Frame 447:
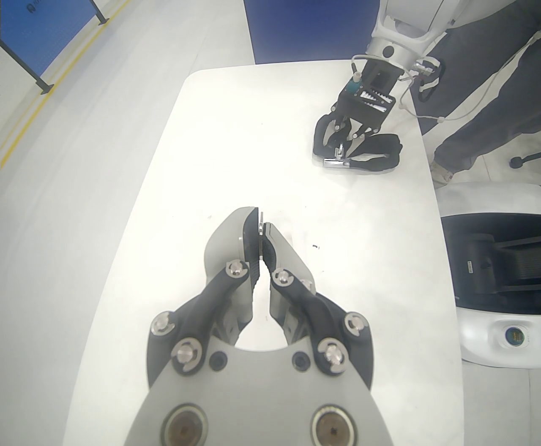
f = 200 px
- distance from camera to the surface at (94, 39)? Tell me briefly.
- Estimated at 245.1 centimeters.
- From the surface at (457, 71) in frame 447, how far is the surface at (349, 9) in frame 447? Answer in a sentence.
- It's about 41.0 centimeters.
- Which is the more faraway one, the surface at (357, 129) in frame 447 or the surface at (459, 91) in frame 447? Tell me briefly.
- Probably the surface at (459, 91) in frame 447.
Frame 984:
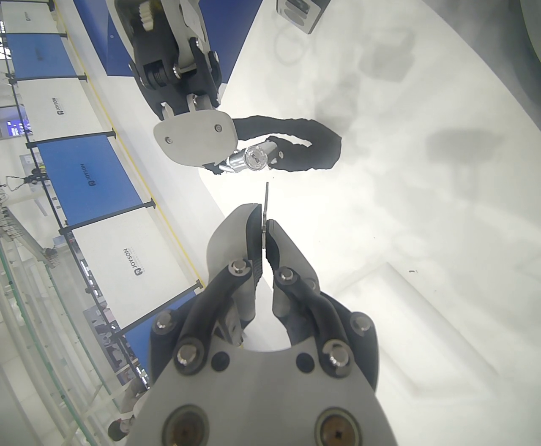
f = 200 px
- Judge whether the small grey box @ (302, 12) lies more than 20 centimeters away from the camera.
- no
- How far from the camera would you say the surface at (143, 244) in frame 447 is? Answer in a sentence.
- That's 39.7 centimeters.
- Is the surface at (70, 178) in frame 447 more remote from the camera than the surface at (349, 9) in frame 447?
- yes
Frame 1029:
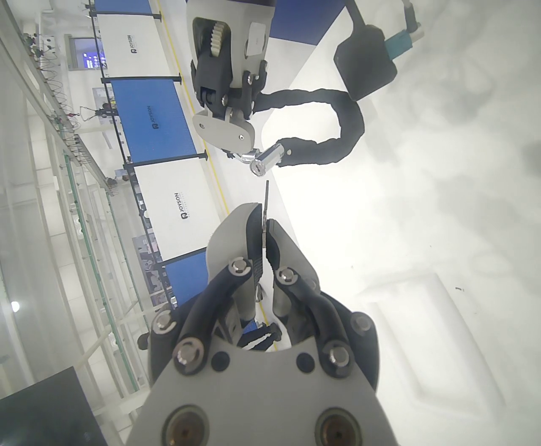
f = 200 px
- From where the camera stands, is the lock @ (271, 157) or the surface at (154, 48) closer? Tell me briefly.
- The lock @ (271, 157), I think.
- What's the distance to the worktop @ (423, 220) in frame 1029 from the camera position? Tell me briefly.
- About 33.1 centimeters from the camera.
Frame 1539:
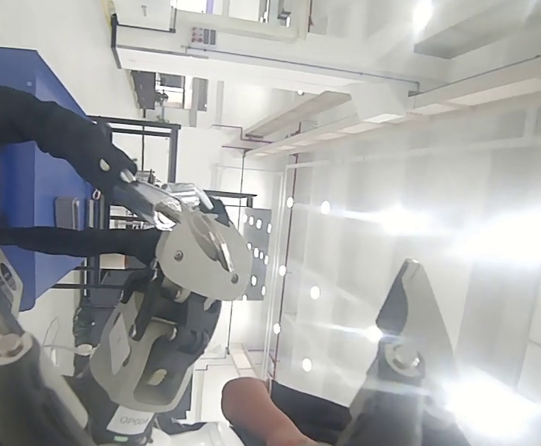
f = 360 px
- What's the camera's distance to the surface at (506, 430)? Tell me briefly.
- Close to 451.1 centimeters.
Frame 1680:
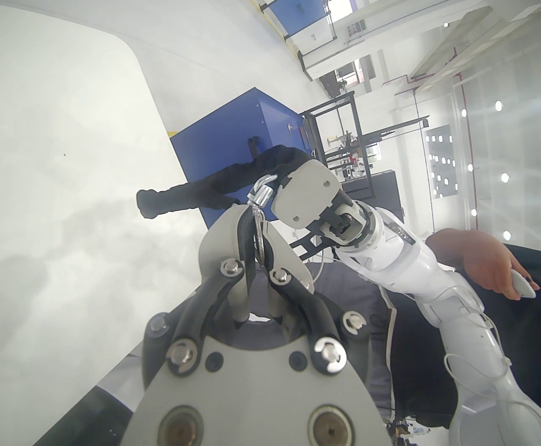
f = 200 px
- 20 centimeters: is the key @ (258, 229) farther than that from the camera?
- no
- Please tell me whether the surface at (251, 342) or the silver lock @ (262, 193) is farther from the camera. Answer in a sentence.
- That would be the surface at (251, 342).
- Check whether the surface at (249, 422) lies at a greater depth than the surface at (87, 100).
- no
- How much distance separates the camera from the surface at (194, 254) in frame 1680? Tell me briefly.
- 50.5 centimeters.
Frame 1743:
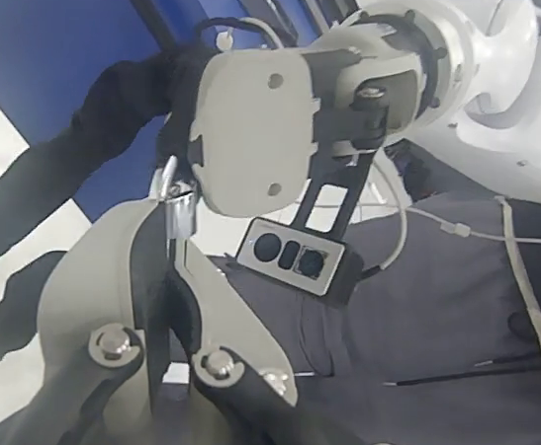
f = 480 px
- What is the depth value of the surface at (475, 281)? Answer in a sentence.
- I'd say 54.4 centimeters.
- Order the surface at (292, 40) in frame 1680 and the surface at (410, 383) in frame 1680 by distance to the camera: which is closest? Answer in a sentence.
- The surface at (410, 383) in frame 1680 sits closer.
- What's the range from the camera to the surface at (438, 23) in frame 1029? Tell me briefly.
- Close to 23.6 centimeters.
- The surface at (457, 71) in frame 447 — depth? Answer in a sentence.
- It's 59.3 centimeters away.
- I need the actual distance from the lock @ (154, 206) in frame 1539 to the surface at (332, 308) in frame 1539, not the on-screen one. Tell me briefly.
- Around 731.6 centimeters, point to point.
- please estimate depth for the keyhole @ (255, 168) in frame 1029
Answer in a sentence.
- The keyhole @ (255, 168) in frame 1029 sits about 22.0 centimeters away.
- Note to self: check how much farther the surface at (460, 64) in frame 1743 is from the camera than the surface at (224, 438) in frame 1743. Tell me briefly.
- 17.9 centimeters more distance.
